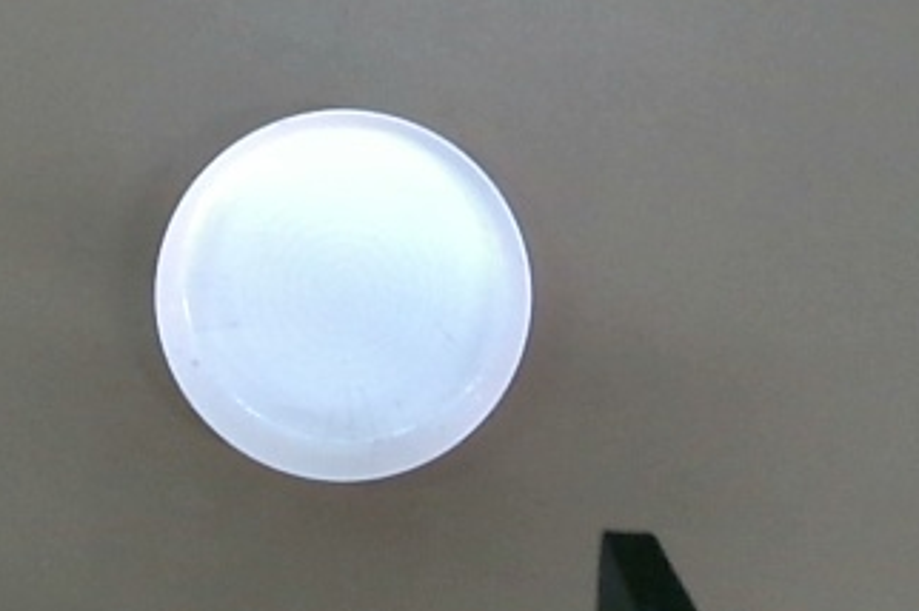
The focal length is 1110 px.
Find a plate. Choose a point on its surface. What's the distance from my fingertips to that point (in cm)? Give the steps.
Where the fingertips would meet: pixel (285, 558), depth ≈ 16.4 cm
Plate: pixel (341, 278), depth ≈ 55.8 cm
Ahead = object depth - fingertip depth = 55.8 - 16.4 = 39.4 cm
Right of the fingertips ≈ 0.2 cm
Down from the fingertips ≈ 0.2 cm
Total distance = √(ahead² + right² + down²) = √(39.4² + 0.2² + 0.2²) = 39.4 cm
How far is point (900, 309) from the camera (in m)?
0.560
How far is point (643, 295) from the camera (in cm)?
56.2
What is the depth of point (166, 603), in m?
0.574
